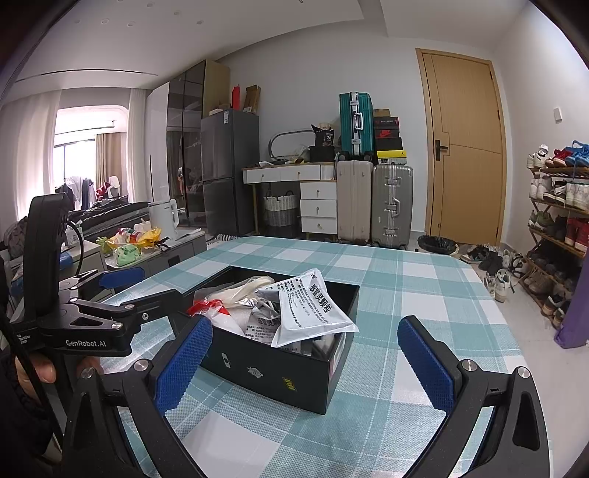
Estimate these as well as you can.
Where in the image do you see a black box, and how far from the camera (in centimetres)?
(280,375), 16 cm

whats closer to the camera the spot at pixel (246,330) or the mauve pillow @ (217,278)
I can't spot any mauve pillow.

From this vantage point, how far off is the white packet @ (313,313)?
About 18 cm from the camera.

